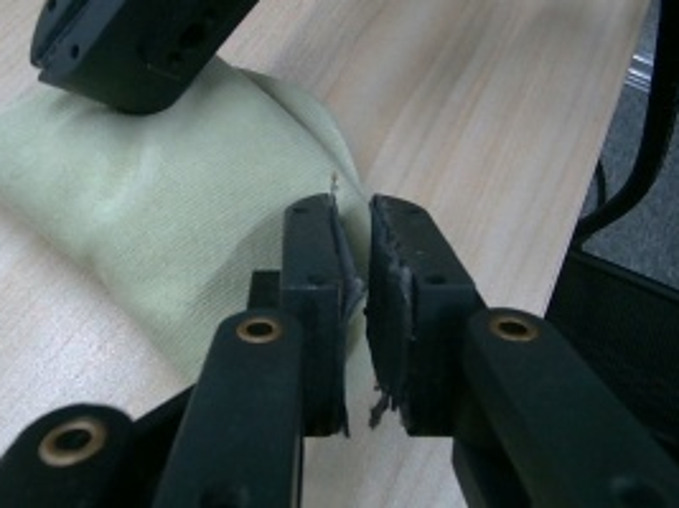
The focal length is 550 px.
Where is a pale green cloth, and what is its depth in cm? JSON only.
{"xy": [156, 194], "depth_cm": 10.8}
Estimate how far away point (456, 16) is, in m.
0.173
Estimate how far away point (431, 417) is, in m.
0.070
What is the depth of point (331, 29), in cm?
16.5
